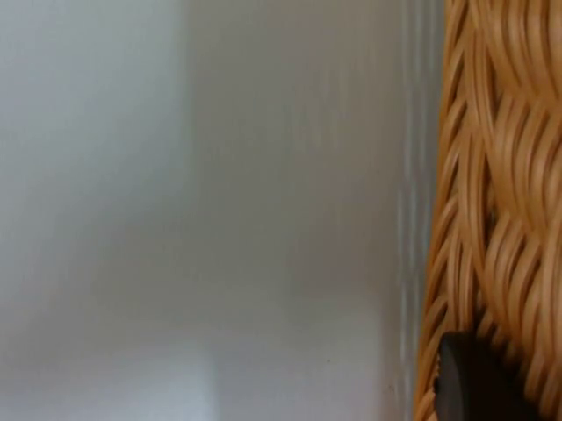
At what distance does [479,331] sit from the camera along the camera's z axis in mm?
113

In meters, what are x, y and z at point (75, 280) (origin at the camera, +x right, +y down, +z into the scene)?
(-0.039, 0.011, 0.101)

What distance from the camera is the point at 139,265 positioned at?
106 mm

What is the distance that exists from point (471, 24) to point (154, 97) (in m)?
0.07

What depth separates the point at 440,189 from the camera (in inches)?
4.91

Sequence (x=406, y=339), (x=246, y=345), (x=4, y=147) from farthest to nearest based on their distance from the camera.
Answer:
(x=406, y=339)
(x=246, y=345)
(x=4, y=147)

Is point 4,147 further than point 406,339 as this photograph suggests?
No

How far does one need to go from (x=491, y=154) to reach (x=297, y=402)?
74 mm

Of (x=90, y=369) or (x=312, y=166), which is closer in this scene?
(x=90, y=369)

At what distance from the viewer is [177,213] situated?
109 mm

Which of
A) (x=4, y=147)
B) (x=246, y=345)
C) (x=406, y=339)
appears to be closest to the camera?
(x=4, y=147)

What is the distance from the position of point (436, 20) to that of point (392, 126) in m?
0.03

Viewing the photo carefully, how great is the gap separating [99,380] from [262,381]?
38 millimetres

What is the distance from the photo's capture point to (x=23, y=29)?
0.294 feet

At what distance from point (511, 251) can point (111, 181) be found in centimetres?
7.6

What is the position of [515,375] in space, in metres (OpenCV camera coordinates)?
(0.044, 0.030, 0.104)

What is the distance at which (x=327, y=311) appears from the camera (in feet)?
0.44

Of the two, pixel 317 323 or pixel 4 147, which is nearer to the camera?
pixel 4 147

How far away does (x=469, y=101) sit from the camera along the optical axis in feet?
0.36

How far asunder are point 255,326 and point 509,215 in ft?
0.19

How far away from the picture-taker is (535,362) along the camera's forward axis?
0.10m

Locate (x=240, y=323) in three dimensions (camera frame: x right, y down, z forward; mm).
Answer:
(-10, 23, 121)

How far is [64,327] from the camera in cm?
10.1
